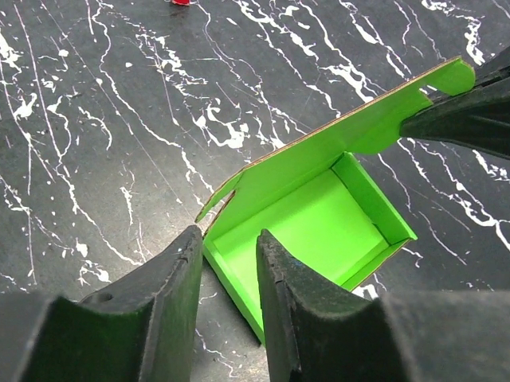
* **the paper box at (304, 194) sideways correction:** Right: 6 centimetres.
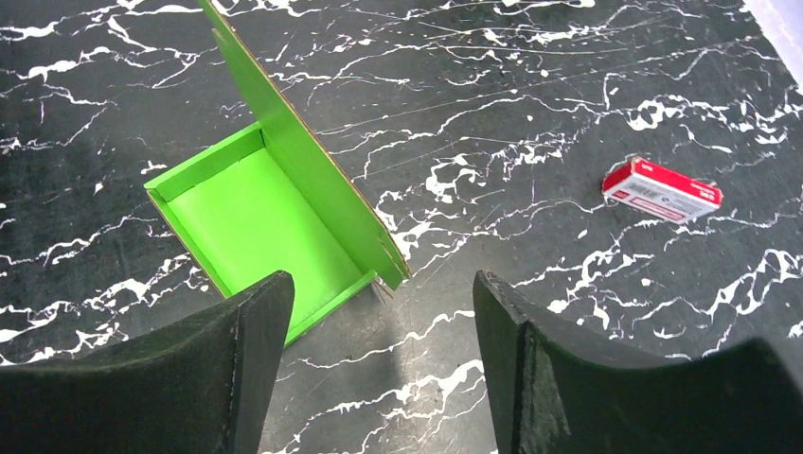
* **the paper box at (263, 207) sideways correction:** Left: 8 centimetres.
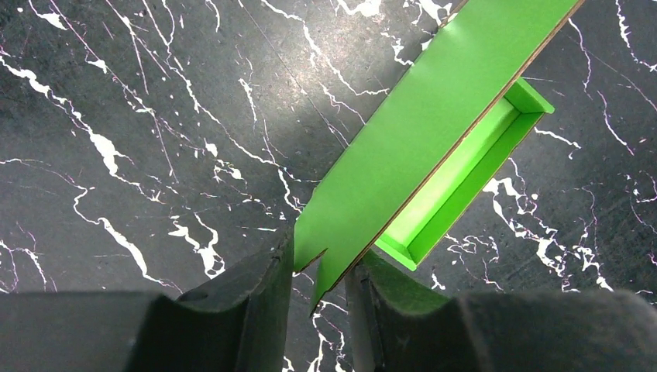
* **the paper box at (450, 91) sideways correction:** Right: 5 centimetres.
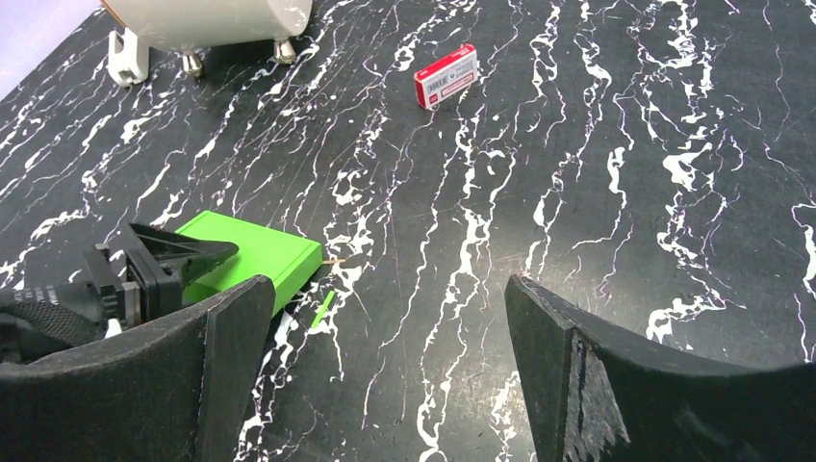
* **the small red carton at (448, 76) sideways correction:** Right: 5 centimetres.
